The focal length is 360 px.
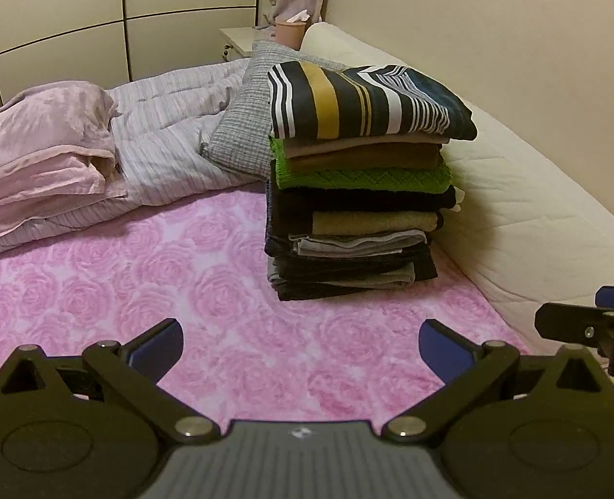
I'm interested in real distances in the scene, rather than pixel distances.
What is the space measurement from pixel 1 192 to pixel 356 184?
0.759 metres

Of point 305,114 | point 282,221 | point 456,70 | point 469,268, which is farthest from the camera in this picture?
point 456,70

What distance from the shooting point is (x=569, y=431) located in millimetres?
50

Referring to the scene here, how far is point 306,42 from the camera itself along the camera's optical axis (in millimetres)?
1370

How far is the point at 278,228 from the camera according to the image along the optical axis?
0.622 metres

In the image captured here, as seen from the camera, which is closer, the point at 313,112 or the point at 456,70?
the point at 313,112

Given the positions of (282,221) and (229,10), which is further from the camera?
(229,10)

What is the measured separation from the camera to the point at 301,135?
0.483 meters

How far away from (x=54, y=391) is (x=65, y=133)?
80.5 cm

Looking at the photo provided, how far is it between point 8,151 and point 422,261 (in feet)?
3.061

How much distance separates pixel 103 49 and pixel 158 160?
58.34 inches

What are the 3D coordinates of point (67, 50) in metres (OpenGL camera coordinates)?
(-1.365, 1.121, -1.511)

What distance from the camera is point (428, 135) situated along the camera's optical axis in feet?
1.705

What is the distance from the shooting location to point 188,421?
0.062 m

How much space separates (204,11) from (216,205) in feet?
5.266

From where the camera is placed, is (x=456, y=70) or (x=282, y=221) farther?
(x=456, y=70)

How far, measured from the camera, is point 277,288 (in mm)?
699

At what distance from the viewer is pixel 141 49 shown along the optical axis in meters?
1.744

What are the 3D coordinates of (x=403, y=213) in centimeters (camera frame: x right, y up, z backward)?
(16.4, 6.0, -60.0)

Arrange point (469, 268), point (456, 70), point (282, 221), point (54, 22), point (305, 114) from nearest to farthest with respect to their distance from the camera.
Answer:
point (305, 114), point (282, 221), point (469, 268), point (456, 70), point (54, 22)

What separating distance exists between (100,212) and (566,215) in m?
1.003

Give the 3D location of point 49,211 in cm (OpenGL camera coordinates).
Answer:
(-59.2, 8.2, -68.3)

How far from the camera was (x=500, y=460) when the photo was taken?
4.8 centimetres
